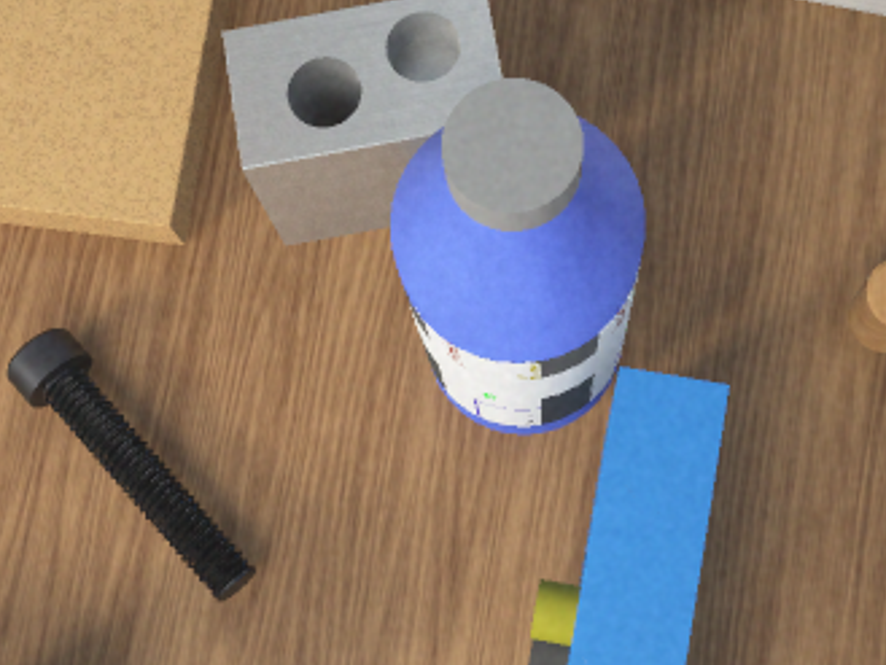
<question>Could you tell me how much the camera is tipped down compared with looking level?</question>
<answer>76°</answer>
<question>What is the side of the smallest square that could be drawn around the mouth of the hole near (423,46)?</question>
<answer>0.8 inches</answer>
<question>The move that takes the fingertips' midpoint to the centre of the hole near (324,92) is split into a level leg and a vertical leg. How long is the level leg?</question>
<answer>7.6 inches</answer>
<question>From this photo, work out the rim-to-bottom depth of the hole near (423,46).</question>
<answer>0.7 inches</answer>
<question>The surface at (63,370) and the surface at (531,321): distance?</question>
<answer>7.3 inches</answer>
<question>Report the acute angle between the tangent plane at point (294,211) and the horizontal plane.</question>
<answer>90°</answer>
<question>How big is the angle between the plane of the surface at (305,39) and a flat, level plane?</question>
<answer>0°</answer>
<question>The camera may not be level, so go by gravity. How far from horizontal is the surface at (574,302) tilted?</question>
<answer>62°</answer>
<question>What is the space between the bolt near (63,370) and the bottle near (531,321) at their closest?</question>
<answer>3.2 inches</answer>
